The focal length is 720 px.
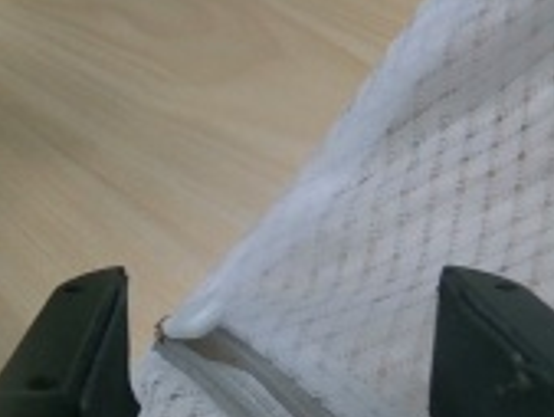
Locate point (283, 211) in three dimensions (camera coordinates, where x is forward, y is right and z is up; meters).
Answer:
(0.181, 0.001, -0.001)

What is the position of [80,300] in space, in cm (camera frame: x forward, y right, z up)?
(9.2, -2.6, -1.2)

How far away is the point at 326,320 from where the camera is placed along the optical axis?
0.164m

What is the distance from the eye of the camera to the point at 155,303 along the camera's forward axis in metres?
0.183

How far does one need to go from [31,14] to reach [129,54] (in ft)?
0.205

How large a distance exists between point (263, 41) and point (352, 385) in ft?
0.374

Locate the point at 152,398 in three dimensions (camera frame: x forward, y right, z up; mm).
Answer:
(167, -30, -46)

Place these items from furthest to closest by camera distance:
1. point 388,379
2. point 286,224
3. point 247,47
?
1. point 247,47
2. point 286,224
3. point 388,379

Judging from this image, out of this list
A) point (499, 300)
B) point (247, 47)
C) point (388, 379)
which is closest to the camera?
point (499, 300)

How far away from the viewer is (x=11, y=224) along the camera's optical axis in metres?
0.216

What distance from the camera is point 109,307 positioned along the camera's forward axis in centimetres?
9.1

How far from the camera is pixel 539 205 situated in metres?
0.156

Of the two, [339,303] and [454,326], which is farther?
[339,303]

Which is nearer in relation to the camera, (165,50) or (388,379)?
(388,379)

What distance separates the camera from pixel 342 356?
0.158 meters

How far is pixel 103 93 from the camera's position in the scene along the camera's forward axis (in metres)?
0.235

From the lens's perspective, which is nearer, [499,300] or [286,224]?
[499,300]

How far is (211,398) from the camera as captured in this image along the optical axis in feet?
0.533

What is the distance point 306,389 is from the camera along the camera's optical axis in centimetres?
15.7

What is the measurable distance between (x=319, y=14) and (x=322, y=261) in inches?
3.33

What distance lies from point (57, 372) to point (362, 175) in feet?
0.381

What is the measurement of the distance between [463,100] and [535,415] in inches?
4.29

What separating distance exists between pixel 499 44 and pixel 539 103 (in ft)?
0.052
